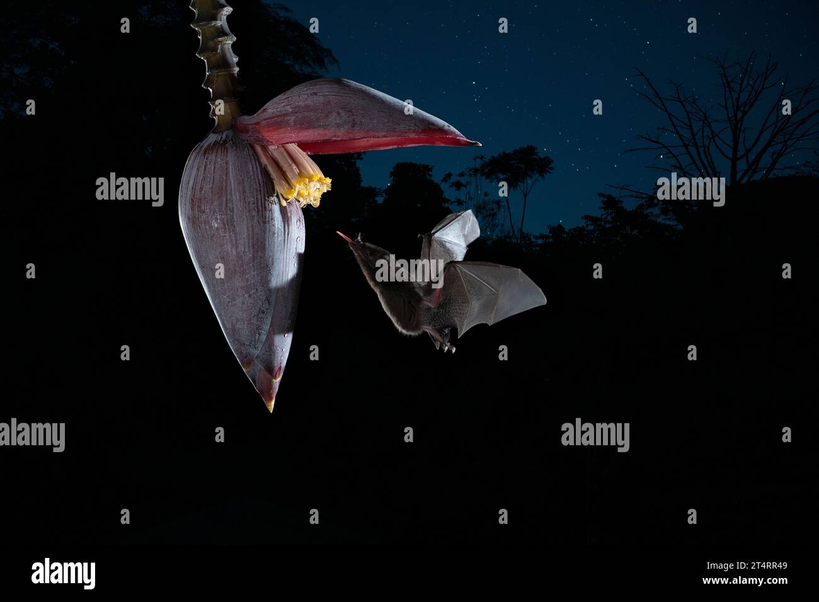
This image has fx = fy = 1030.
In camera coordinates, the red bract has a depth of 50.9 cm.
In camera coordinates, the flying bat seen at (x=445, y=283) has a depth of 61.0 cm.
In camera coordinates, point (x=508, y=305) has a depth of 60.7 cm.
In camera coordinates, point (x=211, y=236) has a depth of 53.5 cm.
In camera coordinates, point (x=281, y=190) has a depth of 53.9 cm.
